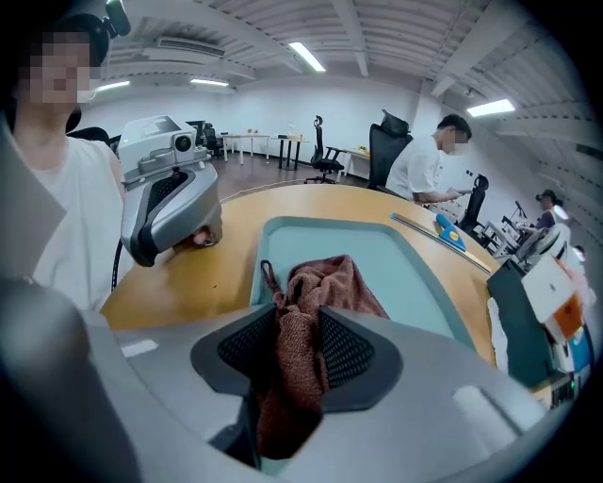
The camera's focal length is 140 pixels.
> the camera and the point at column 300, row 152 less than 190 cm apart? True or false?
False.
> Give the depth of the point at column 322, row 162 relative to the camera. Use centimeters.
Roughly 222.8 cm from the viewpoint.
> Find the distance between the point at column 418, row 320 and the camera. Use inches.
Approximately 4.8 in.
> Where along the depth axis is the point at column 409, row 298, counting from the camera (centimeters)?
14.4 cm or so.
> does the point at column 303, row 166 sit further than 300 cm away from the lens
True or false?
True.
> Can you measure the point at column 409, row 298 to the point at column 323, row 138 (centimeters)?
Around 410.4 cm, point to point.
